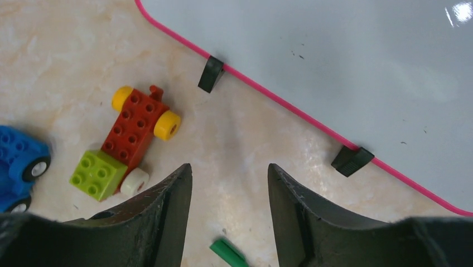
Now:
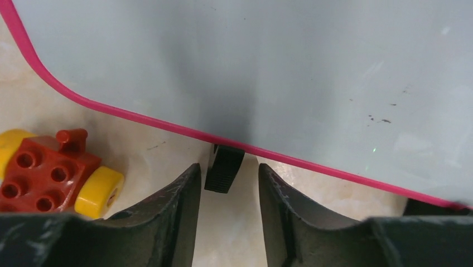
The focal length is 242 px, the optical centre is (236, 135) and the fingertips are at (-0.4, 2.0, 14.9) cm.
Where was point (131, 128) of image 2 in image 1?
[188, 91]
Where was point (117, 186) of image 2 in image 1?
[176, 123]
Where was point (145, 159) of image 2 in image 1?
[194, 111]
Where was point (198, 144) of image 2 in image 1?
[226, 105]
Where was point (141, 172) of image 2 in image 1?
[191, 119]
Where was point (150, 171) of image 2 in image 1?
[196, 119]
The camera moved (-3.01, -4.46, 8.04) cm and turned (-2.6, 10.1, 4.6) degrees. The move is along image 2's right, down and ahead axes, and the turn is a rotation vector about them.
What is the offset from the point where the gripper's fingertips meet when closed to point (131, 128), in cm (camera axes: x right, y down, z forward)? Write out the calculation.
Same point in image 1: (188, 91)
Lens distortion: small
Without the rotation = (188, 91) rotated by (2.6, -10.1, -4.6) degrees = (137, 83)
Disparity in y = 83 - 128 = -45 px
Pixels from centre = 83 - 135 = -52 px
Depth = (focal length * move down - pixels from centre * move ahead) / disparity = (242 * (-4.46) - (-52) * 8.04) / (-45) = (-1079.32 - (-418.08)) / (-45) = -661.24 / (-45) = 14.7 cm
Right of the camera = (x - centre x) * depth / focal length = (131 - 236) * 14.7 / 242 = -6.4 cm
Down from the camera = (y - centre y) * depth / focal length = (128 - 135) * 14.7 / 242 = -0.4 cm
From the fingertips = (right, down, depth) - fingertips = (-6.4, -0.4, 14.7) - (-0.4, 2.0, 14.9) = (-6.0, -2.4, -0.2) cm
Between the fingers? no
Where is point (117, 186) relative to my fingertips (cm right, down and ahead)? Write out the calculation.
Same point in image 1: (176, 123)
Lens distortion: small
Without the rotation = (176, 123) rotated by (2.6, -10.1, -4.6) degrees = (127, 118)
Disparity in y = 118 - 186 = -68 px
Pixels from centre = 118 - 135 = -17 px
Depth = (focal length * move down - pixels from centre * move ahead) / disparity = (242 * (-4.46) - (-17) * 8.04) / (-68) = (-1079.32 - (-136.68)) / (-68) = -942.64 / (-68) = 13.9 cm
Right of the camera = (x - centre x) * depth / focal length = (117 - 236) * 13.9 / 242 = -6.8 cm
Down from the camera = (y - centre y) * depth / focal length = (186 - 135) * 13.9 / 242 = 2.9 cm
From the fingertips = (right, down, depth) - fingertips = (-6.8, 2.9, 13.9) - (-0.4, 2.0, 14.9) = (-6.4, 0.9, -1.0) cm
Between the fingers? no
